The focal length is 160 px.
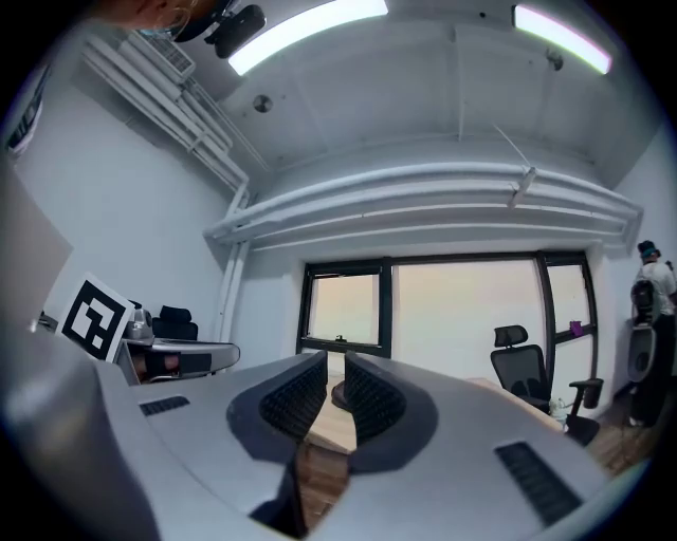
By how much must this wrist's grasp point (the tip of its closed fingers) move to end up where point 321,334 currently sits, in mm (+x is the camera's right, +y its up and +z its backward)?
(-176, -577, -1502)

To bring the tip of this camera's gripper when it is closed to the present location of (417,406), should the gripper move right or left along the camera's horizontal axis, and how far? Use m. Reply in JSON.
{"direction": "right", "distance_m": 0.037}

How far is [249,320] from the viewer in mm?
1569

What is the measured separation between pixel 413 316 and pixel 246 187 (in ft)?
7.817

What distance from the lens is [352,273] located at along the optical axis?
1.612 m

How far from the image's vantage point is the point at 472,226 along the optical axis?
106.0cm

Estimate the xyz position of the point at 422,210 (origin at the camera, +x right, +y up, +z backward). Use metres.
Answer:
(0.669, 0.508, -1.135)

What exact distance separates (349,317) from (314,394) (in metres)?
1.517

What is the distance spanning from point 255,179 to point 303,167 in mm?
794

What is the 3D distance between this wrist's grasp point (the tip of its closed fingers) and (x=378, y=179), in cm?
104.1

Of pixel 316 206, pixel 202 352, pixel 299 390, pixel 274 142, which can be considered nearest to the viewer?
pixel 299 390

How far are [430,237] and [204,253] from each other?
93.63 inches

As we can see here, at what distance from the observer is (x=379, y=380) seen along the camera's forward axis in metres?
0.069

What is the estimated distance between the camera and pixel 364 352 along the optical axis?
1.343 meters

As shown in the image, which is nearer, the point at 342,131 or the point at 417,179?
the point at 417,179

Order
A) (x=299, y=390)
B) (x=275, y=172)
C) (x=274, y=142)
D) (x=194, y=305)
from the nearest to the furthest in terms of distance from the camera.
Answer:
(x=299, y=390)
(x=194, y=305)
(x=274, y=142)
(x=275, y=172)

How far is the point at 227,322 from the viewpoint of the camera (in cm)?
142.7

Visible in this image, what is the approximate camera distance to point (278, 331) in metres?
1.398

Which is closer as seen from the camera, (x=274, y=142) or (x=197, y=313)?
(x=197, y=313)

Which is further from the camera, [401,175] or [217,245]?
[217,245]

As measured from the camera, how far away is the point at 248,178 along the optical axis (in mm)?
1669

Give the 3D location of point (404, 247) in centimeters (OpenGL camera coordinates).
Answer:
(56.2, 22.7, -128.7)

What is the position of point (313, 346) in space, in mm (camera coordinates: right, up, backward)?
(-252, -728, -1531)

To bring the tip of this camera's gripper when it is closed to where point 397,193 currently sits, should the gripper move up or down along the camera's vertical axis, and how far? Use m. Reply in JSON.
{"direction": "up", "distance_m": 0.617}

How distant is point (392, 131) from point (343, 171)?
80.0 cm

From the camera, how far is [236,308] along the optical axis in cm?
170.0

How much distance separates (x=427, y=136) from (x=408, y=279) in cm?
169.6
